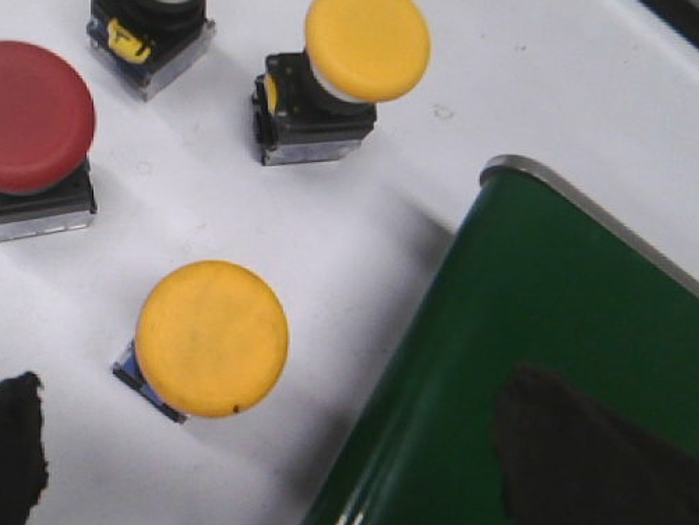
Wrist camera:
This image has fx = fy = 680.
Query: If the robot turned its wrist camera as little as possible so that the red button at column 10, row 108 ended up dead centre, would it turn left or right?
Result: left
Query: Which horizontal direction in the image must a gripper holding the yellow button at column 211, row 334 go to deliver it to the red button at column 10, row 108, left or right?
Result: left
